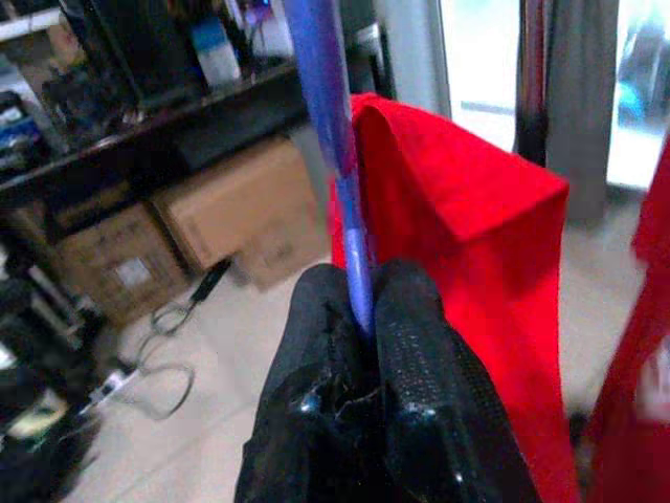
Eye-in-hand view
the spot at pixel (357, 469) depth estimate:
2.4in
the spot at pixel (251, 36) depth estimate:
52.1in
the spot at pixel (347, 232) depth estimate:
3.2in
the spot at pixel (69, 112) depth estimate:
42.7in
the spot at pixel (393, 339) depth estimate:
2.6in
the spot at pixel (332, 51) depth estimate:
2.7in
